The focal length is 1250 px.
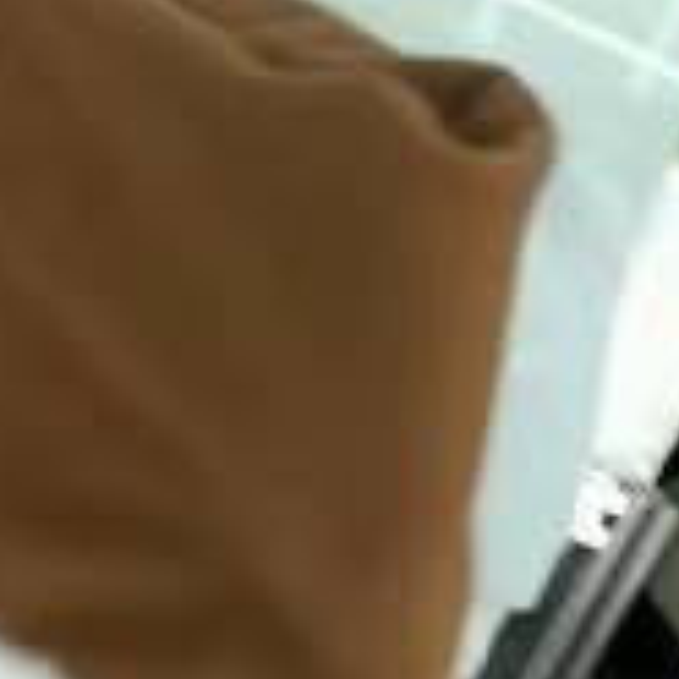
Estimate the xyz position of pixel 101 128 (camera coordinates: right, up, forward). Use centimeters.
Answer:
(-5.8, 5.1, 31.5)

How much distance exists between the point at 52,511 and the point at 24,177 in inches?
3.41

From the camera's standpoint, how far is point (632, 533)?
0.452 metres

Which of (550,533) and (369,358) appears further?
(550,533)

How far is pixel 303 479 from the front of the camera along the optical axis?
1.043 ft

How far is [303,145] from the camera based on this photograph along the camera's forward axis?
30.4 centimetres

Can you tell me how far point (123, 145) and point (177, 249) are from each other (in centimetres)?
2.8

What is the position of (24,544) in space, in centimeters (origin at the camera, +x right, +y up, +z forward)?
(-8.5, -5.5, 33.3)

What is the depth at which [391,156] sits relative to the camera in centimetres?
30.1

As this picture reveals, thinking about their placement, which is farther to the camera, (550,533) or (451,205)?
(550,533)

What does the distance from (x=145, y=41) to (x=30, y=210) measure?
51 mm

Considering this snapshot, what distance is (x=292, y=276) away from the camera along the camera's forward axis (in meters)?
0.310

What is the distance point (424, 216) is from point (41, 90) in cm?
10.0

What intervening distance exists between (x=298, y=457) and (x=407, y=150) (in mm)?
80

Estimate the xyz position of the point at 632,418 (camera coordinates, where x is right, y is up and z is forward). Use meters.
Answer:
(0.103, -0.028, 0.441)

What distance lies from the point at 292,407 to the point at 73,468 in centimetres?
6.2

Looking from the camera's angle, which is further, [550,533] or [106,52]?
[550,533]

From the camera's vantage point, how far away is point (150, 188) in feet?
1.033

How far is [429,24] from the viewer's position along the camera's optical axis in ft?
1.251

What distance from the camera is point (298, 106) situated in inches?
11.96

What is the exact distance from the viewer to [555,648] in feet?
1.502
